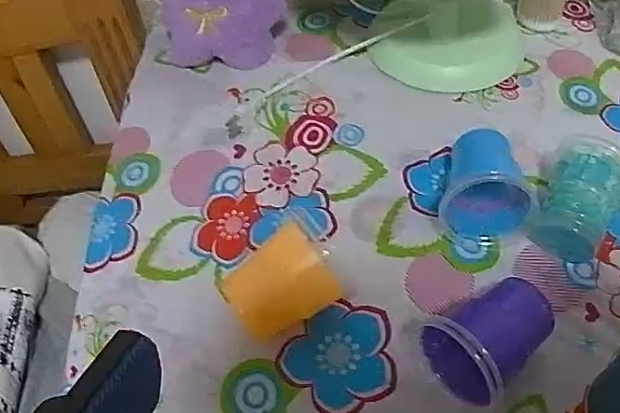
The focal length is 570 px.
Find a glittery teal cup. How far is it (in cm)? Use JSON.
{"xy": [580, 193], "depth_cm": 42.3}
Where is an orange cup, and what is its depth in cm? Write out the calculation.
Pixel: (282, 282)
Edges: (256, 251), (303, 321)
Apparent span = sqrt((303 - 256)^2 + (321 - 251)^2) = 84 px
Actual span: about 5.9 cm
Depth = focal length * actual span / apparent span = 570 * 5.9 / 84 = 40.0 cm
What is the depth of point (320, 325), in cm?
41.5
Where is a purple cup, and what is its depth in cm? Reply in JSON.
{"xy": [487, 337], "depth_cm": 33.7}
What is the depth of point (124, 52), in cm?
63.1
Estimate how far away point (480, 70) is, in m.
0.58
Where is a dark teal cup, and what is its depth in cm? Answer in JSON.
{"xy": [617, 395], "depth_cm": 32.0}
